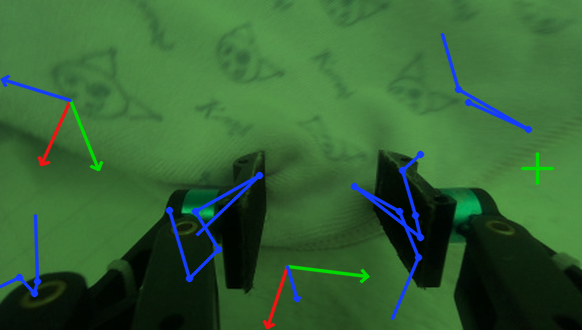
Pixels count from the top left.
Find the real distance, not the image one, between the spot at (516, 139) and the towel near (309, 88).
7.8 cm
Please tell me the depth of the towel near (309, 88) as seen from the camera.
12.2 cm
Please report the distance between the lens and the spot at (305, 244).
9.9 cm
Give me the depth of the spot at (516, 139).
10.5 cm
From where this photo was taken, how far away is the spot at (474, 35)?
12.2 cm
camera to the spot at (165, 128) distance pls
10.8 cm
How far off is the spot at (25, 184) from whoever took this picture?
12.6 cm
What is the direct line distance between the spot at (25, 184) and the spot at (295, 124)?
11.8 cm
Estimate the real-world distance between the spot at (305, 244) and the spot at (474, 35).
10.9 cm
